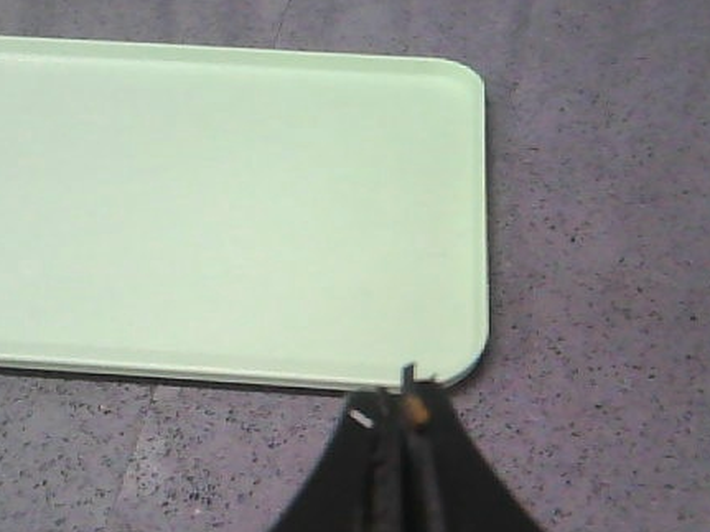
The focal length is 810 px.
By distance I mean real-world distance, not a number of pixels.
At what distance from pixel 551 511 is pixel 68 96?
0.375 m

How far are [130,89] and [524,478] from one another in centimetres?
34.3

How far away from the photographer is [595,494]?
1.003 feet

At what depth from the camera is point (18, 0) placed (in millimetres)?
608

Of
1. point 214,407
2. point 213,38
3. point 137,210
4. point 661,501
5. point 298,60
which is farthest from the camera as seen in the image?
point 213,38

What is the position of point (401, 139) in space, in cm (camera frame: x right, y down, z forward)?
(2.7, -7.4, 46.8)

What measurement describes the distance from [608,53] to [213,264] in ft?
1.028

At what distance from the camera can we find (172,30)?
57.2 centimetres

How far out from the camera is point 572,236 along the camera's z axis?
40.7 centimetres

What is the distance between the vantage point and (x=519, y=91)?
1.661 ft

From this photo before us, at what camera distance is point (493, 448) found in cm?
32.1

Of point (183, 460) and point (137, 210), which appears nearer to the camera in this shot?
point (183, 460)

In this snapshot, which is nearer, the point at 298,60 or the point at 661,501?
the point at 661,501

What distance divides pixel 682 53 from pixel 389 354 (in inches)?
12.98

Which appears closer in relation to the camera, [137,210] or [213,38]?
[137,210]

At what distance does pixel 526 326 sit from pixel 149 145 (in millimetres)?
239

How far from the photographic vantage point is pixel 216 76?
52.0 centimetres

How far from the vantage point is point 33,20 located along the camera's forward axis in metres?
0.585

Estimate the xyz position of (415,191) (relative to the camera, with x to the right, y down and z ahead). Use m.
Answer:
(0.033, -0.040, 0.433)

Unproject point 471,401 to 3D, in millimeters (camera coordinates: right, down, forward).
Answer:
(48, 56, 337)

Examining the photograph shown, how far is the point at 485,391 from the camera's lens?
340mm

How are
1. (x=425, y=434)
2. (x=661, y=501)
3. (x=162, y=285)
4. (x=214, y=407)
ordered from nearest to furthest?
(x=425, y=434), (x=661, y=501), (x=214, y=407), (x=162, y=285)

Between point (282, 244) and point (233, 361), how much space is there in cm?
7.5
